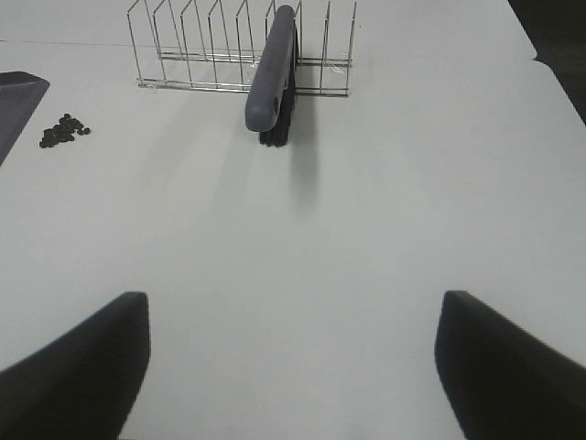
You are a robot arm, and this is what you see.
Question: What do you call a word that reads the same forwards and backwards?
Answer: A palindrome

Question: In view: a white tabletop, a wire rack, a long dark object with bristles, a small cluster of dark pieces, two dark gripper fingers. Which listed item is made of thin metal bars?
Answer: Rack

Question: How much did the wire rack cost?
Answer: The photo can't tell me its price.

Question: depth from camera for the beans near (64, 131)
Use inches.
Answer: about 23.0 inches

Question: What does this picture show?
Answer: A white tabletop seen between two dark gripper fingers, with a long dark brush-like object by a wire rack and a small pile of dark pieces to the left.

